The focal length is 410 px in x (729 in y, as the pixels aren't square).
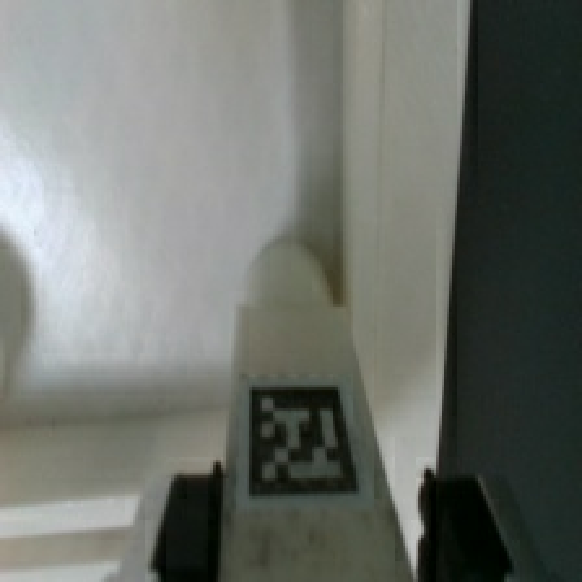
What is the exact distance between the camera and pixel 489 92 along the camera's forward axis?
0.424 feet

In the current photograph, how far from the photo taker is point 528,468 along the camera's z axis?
16.4cm

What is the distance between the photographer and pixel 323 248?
0.13m

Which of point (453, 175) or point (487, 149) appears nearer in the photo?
point (453, 175)

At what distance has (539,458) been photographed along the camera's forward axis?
0.536 ft

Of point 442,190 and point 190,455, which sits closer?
point 442,190

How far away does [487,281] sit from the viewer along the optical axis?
144 mm

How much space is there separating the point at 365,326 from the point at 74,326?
9.4 cm

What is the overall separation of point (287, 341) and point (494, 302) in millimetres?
90

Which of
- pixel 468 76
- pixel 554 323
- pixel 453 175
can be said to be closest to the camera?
pixel 453 175

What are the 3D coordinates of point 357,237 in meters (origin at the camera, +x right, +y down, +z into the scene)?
(0.016, -0.007, 0.108)

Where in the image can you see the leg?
(305, 391)

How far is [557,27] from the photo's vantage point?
126 millimetres

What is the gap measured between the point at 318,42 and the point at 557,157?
83 mm

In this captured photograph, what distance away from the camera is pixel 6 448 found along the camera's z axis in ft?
0.45

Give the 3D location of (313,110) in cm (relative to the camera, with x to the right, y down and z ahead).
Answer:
(0.5, -3.0, 12.4)

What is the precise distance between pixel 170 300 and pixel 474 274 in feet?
0.34

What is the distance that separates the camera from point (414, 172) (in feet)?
0.34
